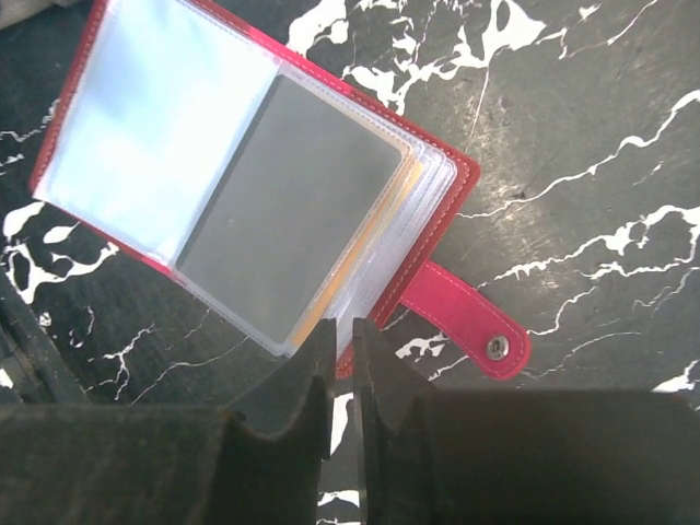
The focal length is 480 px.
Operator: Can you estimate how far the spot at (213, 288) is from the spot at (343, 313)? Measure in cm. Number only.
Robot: 5.2
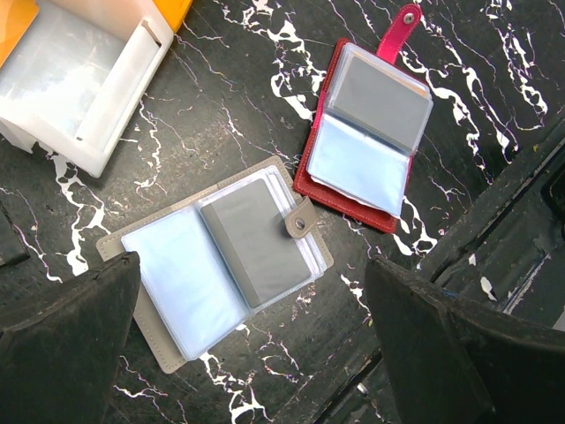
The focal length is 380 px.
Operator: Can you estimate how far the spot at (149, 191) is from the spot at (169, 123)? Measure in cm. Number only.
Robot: 5.7
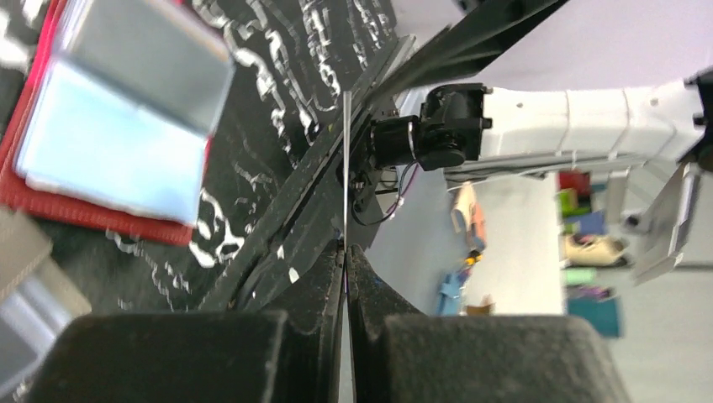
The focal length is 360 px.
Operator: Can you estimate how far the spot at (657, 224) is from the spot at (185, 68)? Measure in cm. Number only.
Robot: 87.3
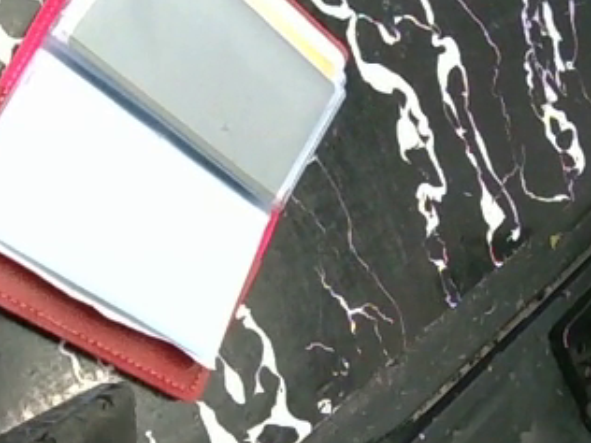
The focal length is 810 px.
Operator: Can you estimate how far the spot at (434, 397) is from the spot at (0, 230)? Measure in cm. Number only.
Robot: 20.1
